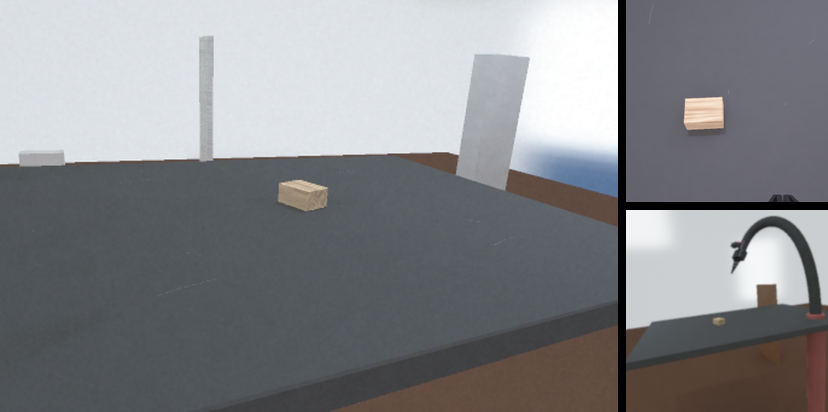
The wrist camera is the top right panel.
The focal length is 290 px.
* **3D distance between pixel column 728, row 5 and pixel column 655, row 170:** 13.9 inches.
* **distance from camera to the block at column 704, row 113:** 17.9 inches.
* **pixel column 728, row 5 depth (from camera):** 23.5 inches.
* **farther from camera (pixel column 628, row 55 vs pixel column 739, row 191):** Pixel column 628, row 55.
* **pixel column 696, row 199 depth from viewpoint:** 16.7 inches.
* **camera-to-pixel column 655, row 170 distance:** 17.6 inches.
